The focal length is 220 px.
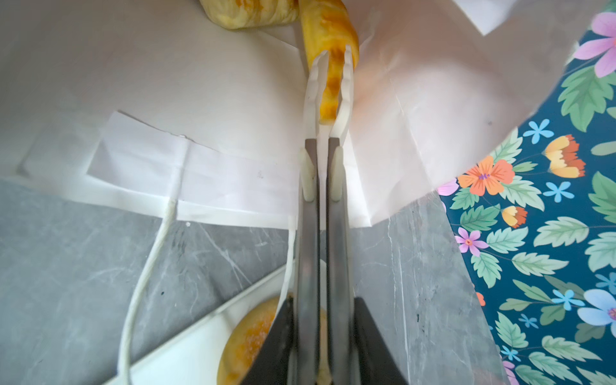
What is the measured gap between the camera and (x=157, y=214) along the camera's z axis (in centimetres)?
15.3

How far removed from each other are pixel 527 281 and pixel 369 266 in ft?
1.177

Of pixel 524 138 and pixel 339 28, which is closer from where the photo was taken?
pixel 339 28

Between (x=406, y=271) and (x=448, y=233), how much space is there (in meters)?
0.154

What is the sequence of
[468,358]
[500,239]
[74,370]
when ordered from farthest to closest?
[500,239] → [468,358] → [74,370]

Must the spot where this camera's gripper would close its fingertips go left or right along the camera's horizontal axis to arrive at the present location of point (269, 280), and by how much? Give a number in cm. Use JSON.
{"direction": "left", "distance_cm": 4.5}

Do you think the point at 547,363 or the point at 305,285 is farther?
the point at 547,363

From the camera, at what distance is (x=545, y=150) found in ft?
1.087

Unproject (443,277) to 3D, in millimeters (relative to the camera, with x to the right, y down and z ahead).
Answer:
(208, 147, 373)

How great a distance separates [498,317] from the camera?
1.519 feet

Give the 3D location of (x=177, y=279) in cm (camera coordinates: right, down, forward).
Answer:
(-10.3, 6.2, 15.3)

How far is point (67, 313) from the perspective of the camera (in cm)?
12.1

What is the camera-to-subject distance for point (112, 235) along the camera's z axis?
138 mm

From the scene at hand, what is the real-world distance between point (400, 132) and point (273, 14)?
0.509 ft

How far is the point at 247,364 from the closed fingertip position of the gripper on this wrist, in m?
0.083

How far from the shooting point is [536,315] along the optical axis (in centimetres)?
41.4

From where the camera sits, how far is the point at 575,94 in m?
0.294

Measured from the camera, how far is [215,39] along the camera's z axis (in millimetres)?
191

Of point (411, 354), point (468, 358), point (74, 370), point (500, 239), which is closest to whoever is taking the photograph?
point (74, 370)

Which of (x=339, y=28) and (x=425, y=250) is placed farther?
(x=425, y=250)

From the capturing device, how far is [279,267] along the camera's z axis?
19.9cm

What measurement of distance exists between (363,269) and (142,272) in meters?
0.212

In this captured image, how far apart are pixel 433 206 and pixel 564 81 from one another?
238 millimetres

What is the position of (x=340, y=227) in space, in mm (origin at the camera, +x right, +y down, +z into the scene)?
(7, 15, 85)

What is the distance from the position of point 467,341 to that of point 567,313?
7.28 inches

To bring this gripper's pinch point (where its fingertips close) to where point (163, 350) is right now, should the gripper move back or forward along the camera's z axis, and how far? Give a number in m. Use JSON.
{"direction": "forward", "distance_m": 0.043}

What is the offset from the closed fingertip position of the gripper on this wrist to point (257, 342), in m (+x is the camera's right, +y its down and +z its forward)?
(-0.042, 0.046, 0.048)
